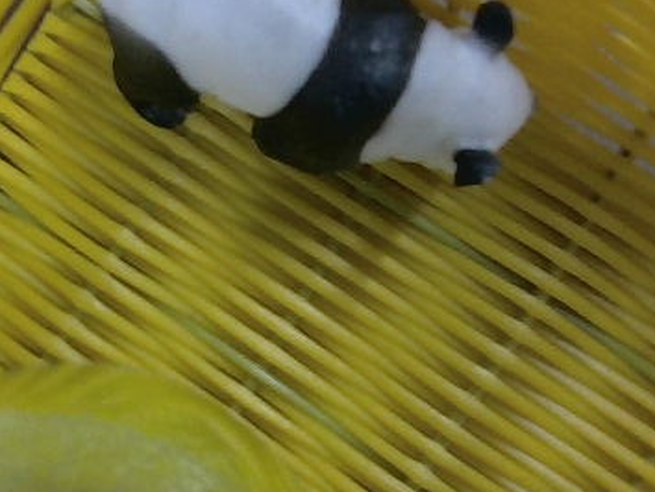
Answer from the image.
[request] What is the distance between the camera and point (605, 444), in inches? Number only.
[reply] 7.4
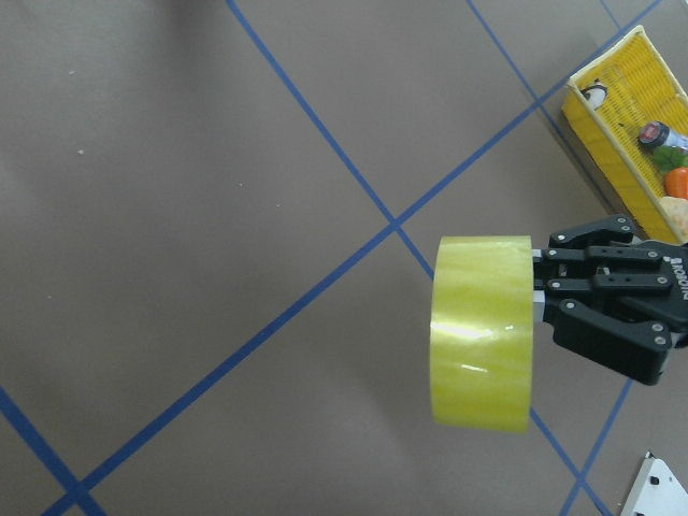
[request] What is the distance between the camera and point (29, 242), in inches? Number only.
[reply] 15.9
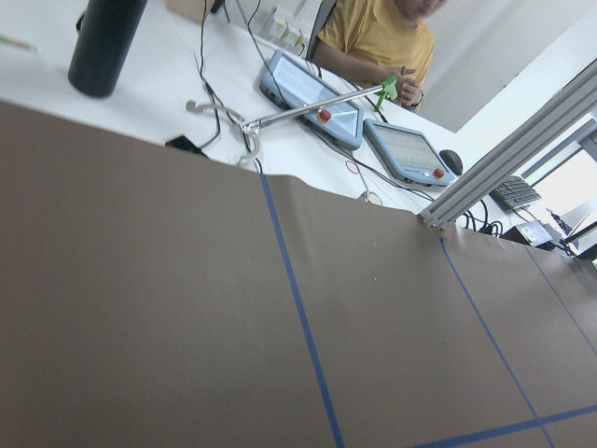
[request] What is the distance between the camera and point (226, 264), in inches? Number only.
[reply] 21.7
